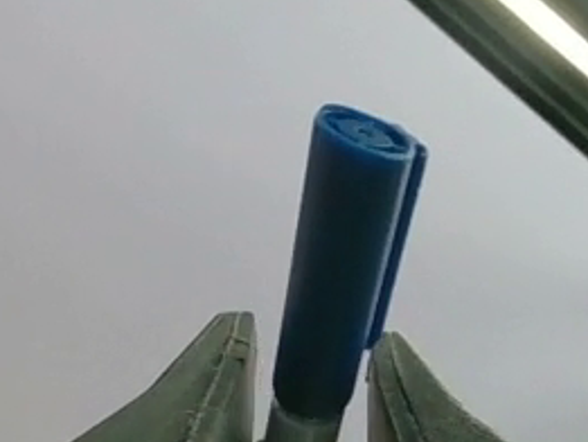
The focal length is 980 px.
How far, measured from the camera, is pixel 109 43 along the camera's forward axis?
0.829 m

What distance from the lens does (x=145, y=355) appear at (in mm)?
802

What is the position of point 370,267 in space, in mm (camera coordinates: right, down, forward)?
(9, 5, 111)

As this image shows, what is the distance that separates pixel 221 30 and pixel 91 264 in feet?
0.751

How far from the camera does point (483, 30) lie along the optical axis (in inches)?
112.27

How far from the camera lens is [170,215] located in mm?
818

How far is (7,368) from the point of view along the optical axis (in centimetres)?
78.8

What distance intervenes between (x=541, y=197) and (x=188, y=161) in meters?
0.312

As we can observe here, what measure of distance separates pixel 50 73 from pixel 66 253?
0.500 ft

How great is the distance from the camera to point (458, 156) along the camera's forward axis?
854 millimetres

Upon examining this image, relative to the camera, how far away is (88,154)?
81.6cm

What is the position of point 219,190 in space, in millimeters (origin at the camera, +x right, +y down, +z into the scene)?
(-63, -26, 825)

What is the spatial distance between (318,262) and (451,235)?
745 mm

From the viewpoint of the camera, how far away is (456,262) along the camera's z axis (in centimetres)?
84.1

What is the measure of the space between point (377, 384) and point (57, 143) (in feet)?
2.391

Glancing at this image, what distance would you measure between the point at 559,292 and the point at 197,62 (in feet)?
1.224

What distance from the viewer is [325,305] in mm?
114

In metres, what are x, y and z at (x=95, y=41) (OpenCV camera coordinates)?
(-0.168, -0.151, 0.828)
